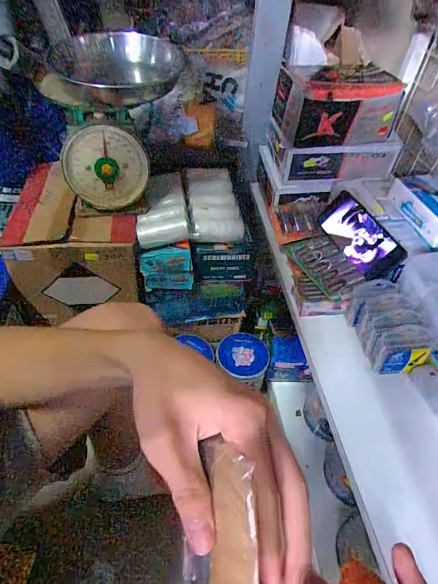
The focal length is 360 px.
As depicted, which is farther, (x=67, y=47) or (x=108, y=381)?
(x=67, y=47)

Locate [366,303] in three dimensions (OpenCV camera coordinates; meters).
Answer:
(0.229, 0.018, 0.557)

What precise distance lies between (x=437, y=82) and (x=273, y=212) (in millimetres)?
405

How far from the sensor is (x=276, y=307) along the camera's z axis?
2.522 ft

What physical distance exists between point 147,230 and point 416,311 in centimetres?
45.1

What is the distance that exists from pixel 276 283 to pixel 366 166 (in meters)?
0.280

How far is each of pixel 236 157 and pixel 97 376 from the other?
65.3 centimetres

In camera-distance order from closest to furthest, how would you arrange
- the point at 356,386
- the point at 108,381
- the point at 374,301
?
the point at 108,381
the point at 374,301
the point at 356,386

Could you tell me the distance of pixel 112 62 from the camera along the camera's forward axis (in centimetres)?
60.5

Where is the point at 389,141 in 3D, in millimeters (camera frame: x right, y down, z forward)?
(320, -283, 674)

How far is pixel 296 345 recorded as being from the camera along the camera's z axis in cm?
76.3

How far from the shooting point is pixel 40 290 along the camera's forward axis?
0.639 metres

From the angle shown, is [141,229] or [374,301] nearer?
[374,301]

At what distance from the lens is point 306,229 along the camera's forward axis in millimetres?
677

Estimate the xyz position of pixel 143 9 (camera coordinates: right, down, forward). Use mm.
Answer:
(-207, -777, 984)

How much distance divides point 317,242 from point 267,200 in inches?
5.63

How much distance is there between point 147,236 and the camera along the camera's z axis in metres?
0.636

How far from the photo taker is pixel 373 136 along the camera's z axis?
2.145 feet

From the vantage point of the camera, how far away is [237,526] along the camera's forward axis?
7.05 inches

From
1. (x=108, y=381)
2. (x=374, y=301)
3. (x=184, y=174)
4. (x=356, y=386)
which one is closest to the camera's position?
(x=108, y=381)

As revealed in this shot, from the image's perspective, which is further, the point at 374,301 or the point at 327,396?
the point at 327,396

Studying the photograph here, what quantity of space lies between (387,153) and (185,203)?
15.46 inches

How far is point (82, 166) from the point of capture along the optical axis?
0.595 meters
